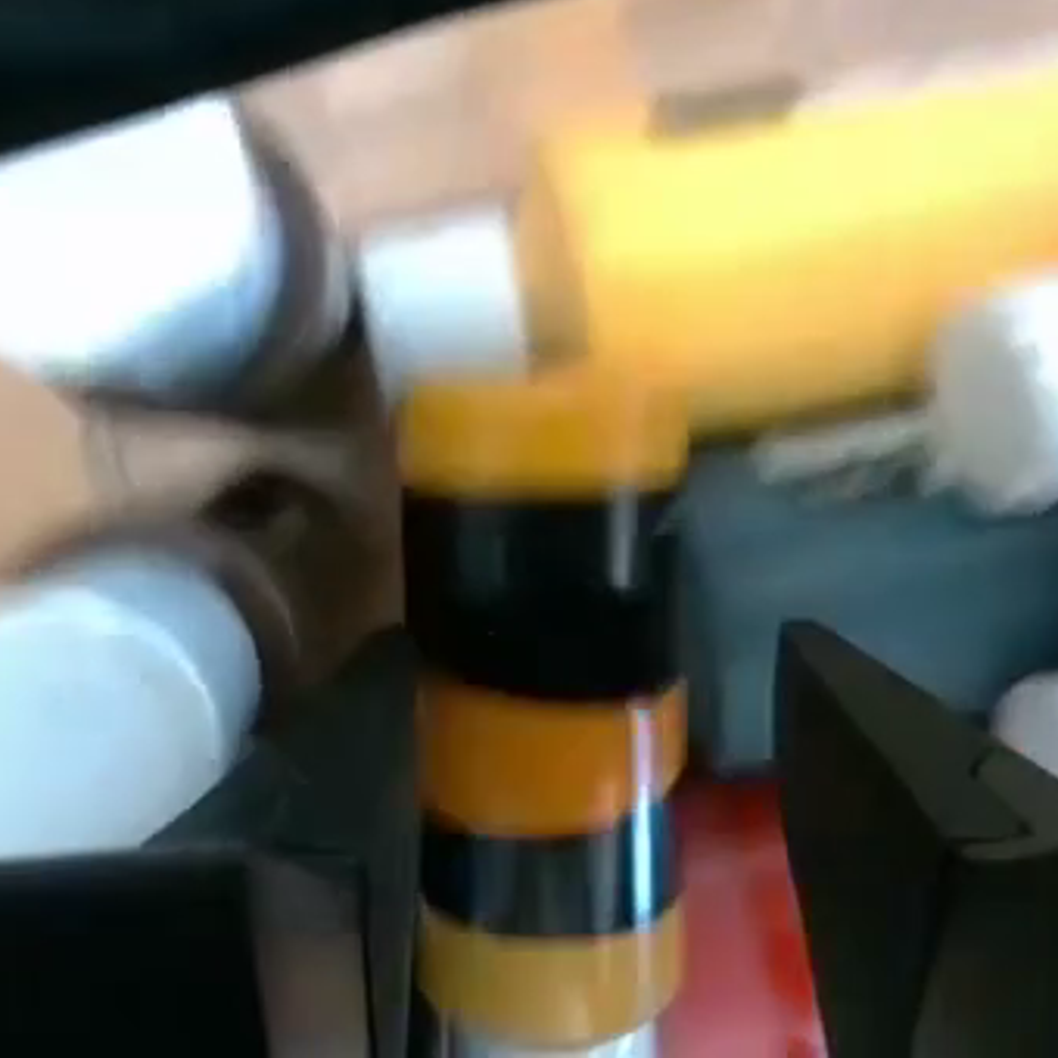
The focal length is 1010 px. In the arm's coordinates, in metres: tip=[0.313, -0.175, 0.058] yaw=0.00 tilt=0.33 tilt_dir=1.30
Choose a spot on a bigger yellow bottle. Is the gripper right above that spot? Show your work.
Bigger yellow bottle: at (987, 154)
Where the gripper would land: (588, 683)
Offset right in the image ≈ 0.048 m
Offset up in the image ≈ 0.060 m
Image right, in the arm's axes = (cos(yaw), sin(yaw)) = (cos(0.00), sin(0.00)) = (1.000, 0.000)
Image up, in the arm's axes = (-sin(yaw), cos(yaw)) = (0.000, 1.000)
Move = offset right · image right + offset up · image up = 0.048 · (1.000, 0.000) + 0.060 · (0.000, 1.000) = (0.048, 0.060) m
Target = tip + move = (0.313, -0.175) + (0.048, 0.060) = (0.361, -0.115) m
Distance to move = √(0.048² + 0.060²) = 0.077 m
Lined up (within 0.02 m)? 0.077 ≥ 0.02, so no
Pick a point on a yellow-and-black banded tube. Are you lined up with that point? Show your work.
Yellow-and-black banded tube: at (536, 670)
Where the gripper would land: (588, 683)
Offset right in the image ≈ -0.007 m
Offset up in the image ≈ 0.003 m
Image right, in the arm's axes = (cos(yaw), sin(yaw)) = (cos(0.00), sin(0.00)) = (1.000, 0.000)
Image up, in the arm's axes = (-sin(yaw), cos(yaw)) = (0.000, 1.000)
Move = offset right · image right + offset up · image up = -0.007 · (1.000, 0.000) + 0.003 · (0.000, 1.000) = (-0.007, 0.003) m
Target = tip + move = (0.313, -0.175) + (-0.007, 0.003) = (0.306, -0.172) m
Distance to move = √((-0.007)² + 0.003²) = 0.008 m
Lined up (within 0.02 m)? 0.008 < 0.02, so yes
